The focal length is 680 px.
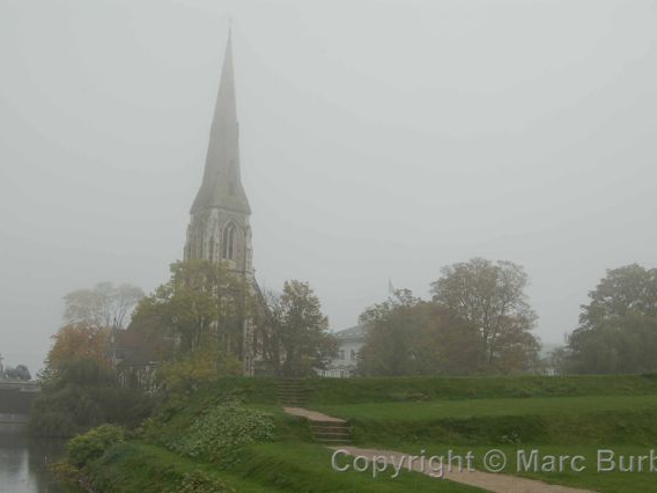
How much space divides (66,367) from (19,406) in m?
23.2

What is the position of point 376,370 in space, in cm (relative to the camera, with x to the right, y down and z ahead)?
(320, 829, 4546)

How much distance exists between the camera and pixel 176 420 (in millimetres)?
29685

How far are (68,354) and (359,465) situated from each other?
51.9m

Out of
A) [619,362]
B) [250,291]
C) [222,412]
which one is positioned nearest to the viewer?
[222,412]

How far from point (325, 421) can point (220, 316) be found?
24.1 meters

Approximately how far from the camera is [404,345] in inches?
1775

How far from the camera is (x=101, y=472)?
2427cm

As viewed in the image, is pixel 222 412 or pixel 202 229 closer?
pixel 222 412

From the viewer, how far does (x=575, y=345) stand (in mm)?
51314

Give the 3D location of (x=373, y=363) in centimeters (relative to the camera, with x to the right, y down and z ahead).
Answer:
(299, 788, 4578)

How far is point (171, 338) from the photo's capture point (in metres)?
49.4

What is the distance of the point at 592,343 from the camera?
44.7m

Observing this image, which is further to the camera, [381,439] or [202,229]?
[202,229]

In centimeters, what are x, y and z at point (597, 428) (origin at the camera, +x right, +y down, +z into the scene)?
(835, 566, 2109)

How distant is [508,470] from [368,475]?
3398 mm

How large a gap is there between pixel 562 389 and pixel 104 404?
1250 inches

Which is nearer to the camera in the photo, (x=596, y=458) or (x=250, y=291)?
(x=596, y=458)

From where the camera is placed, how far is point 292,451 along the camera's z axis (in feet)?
58.1

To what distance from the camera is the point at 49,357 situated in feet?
205

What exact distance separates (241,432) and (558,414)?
10160 millimetres

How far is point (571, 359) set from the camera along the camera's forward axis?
5014cm

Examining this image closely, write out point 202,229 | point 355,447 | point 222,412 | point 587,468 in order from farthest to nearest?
point 202,229 → point 222,412 → point 355,447 → point 587,468
